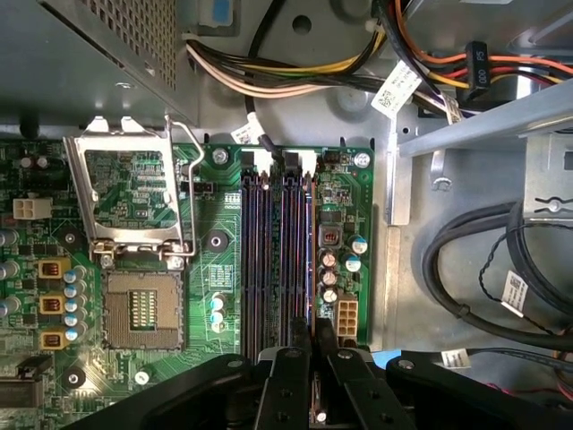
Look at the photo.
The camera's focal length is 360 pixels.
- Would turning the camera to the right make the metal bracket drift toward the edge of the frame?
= no
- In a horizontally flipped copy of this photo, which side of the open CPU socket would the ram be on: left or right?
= left
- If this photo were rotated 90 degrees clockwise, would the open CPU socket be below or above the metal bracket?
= above
